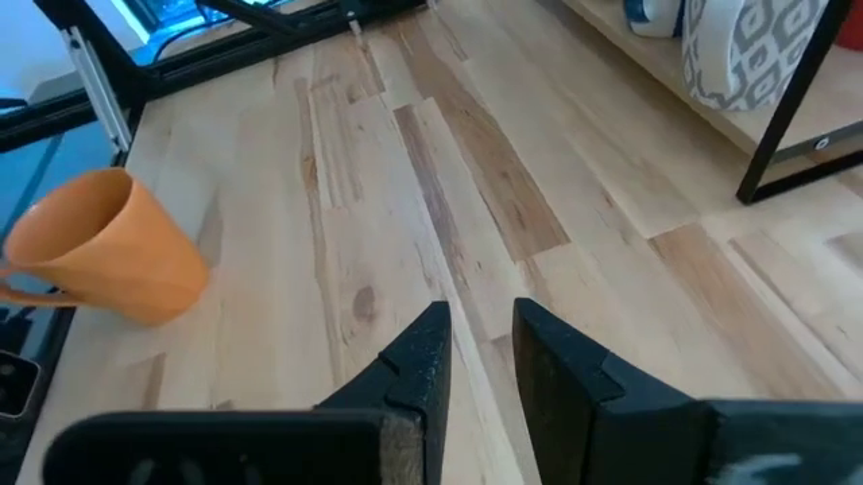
The blue mug located at (657,24) is not as close as the orange mug located at (97,240) to which side edge of the photo, right or left?
left
Does the blue mug located at (657,24) come before or after the image centre in a right-to-left scan?
before
